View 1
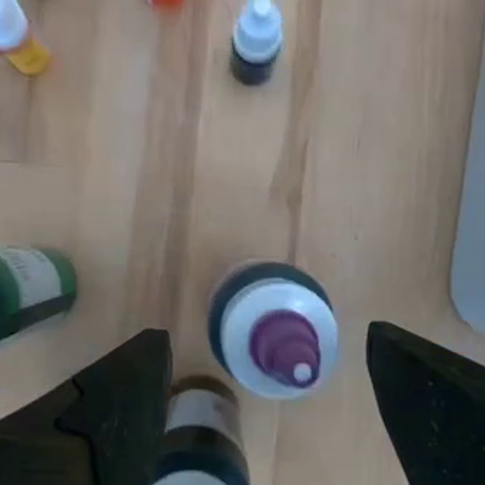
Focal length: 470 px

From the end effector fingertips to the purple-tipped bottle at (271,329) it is 1.0cm.
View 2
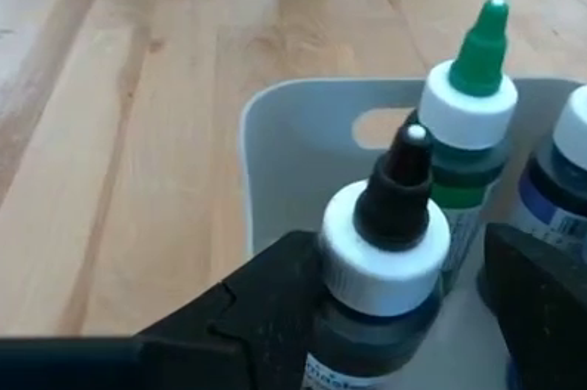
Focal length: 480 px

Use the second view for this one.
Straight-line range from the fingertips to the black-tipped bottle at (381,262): 1.8cm.
